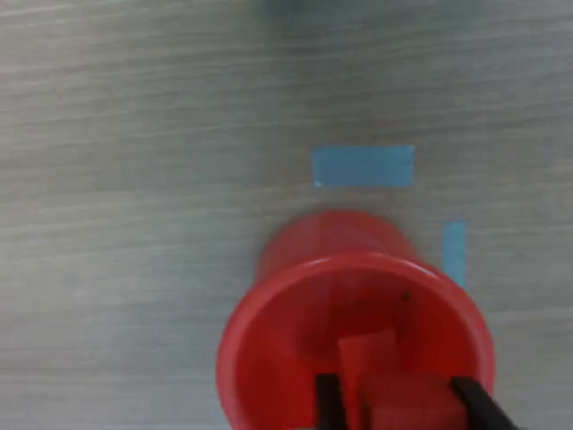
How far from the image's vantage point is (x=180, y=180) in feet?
0.801

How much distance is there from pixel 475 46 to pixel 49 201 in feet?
0.640

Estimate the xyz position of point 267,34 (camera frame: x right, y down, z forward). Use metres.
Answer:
(-0.007, -0.074, 0.224)

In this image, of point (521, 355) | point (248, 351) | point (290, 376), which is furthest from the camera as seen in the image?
point (521, 355)

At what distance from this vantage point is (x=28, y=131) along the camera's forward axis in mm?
239

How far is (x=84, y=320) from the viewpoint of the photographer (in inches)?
10.57

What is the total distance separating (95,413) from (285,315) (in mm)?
117

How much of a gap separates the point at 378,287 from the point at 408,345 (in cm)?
2.9

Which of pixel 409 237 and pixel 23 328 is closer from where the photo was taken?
pixel 409 237

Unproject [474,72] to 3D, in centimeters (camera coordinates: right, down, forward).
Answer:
(7.8, -5.9, 22.6)

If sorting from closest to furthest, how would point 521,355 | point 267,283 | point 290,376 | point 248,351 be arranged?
point 267,283
point 248,351
point 290,376
point 521,355

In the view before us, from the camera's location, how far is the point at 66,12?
8.77 inches

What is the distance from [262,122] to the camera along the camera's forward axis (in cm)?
23.5

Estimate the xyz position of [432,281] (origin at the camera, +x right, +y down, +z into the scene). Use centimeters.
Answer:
(4.7, 2.1, 17.6)

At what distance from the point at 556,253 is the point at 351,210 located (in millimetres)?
96

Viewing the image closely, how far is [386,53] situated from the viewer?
0.225 metres

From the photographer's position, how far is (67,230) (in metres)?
0.253

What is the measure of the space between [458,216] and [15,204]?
200 millimetres

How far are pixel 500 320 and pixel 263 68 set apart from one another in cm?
16.1

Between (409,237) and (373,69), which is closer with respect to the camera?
(373,69)

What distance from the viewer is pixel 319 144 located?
0.779 ft

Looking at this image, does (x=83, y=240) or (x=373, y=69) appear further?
(x=83, y=240)

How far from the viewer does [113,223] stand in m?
0.252
